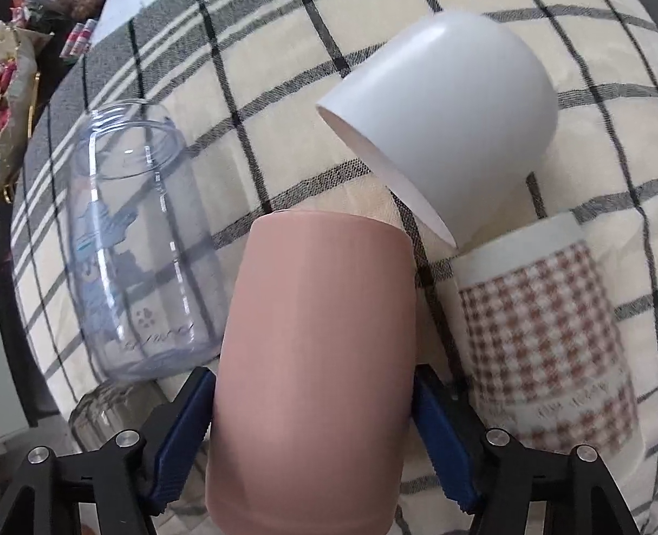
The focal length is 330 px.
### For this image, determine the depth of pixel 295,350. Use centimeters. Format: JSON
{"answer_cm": 8.7}

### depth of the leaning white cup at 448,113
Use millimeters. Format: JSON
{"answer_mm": 76}

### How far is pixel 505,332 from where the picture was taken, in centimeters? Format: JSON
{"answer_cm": 8.8}

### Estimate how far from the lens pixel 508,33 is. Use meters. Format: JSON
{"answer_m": 0.072}

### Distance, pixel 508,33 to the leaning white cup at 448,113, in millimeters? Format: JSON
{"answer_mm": 41}

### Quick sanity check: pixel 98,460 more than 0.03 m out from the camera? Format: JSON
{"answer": true}

